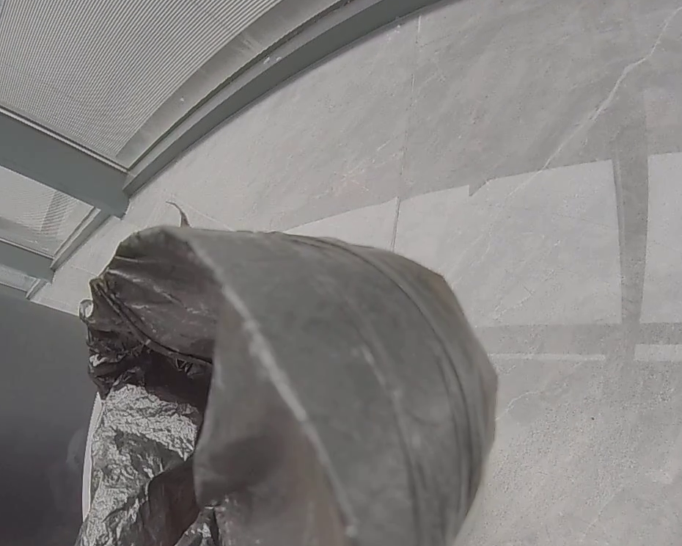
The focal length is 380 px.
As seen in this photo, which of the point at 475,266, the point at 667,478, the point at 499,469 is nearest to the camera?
the point at 667,478

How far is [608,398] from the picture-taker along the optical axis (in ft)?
0.796

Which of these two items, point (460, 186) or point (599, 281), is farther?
point (460, 186)

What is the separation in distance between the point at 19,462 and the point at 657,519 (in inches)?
20.59

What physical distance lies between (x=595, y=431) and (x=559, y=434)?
28mm

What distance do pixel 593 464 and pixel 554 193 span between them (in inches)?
9.80

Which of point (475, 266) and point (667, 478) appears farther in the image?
point (475, 266)

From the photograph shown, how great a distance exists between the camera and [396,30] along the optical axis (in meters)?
0.658

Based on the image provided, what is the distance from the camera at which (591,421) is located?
0.797 ft

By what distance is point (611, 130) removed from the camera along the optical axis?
0.333m

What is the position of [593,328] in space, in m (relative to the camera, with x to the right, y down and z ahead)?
(0.206, 0.035, 0.273)

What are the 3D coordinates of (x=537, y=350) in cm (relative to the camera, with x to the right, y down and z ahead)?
(16.8, 5.9, 29.5)

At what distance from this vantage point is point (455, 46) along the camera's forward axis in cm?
53.7

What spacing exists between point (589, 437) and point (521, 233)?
0.640 ft

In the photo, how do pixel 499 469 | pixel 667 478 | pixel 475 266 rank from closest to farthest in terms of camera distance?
pixel 667 478 → pixel 499 469 → pixel 475 266

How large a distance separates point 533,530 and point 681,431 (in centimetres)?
13.7

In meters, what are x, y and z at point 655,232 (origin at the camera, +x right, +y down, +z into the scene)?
(0.263, -0.050, 0.270)

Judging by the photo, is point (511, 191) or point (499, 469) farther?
point (511, 191)

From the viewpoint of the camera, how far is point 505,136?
411 millimetres

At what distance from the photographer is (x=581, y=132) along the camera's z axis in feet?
1.160

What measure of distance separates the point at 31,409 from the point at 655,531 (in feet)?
1.713

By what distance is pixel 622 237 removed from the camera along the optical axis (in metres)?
0.288

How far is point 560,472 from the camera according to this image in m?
0.239
